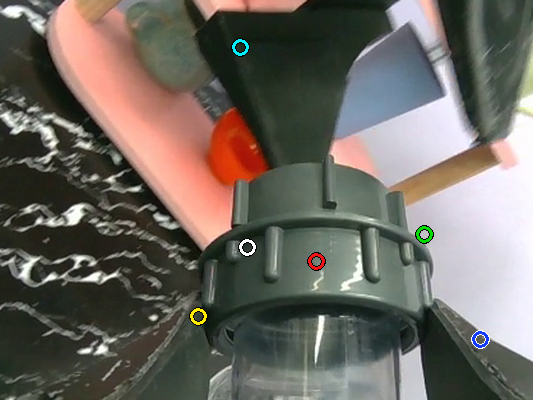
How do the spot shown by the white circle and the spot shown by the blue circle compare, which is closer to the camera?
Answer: the spot shown by the blue circle
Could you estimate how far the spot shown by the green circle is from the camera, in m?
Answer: 0.818 m
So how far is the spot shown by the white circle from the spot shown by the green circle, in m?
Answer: 0.745 m
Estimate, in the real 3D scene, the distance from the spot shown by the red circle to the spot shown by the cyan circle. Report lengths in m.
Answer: 0.102 m
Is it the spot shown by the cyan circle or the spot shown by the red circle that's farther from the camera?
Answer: the spot shown by the cyan circle
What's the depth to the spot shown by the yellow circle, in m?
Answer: 0.127 m
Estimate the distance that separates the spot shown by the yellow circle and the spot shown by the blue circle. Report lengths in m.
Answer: 0.068 m
